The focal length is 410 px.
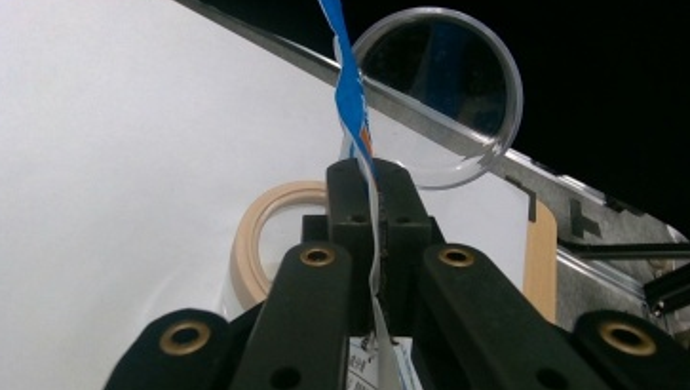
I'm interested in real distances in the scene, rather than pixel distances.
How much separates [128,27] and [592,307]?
1422 millimetres

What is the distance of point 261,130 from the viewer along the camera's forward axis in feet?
1.131

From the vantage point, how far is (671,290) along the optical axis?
132.3 cm

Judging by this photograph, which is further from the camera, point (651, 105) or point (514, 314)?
point (651, 105)

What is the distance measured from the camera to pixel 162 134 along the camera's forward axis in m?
0.308

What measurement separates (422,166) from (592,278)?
1.436m

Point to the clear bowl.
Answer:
(447,94)

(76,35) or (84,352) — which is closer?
(84,352)

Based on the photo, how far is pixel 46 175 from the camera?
257mm

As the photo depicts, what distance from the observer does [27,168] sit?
0.255 m

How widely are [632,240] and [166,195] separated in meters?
1.744

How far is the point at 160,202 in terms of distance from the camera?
0.897ft

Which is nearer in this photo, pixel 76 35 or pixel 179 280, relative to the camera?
pixel 179 280

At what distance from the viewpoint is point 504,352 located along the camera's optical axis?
0.055m

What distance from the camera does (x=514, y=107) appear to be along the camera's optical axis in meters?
0.168

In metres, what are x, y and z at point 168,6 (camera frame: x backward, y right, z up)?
(-0.405, -0.175, 0.186)

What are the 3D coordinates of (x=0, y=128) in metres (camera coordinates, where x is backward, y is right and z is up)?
(-0.266, -0.227, 0.044)

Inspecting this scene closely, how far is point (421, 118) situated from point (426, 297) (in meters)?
0.137
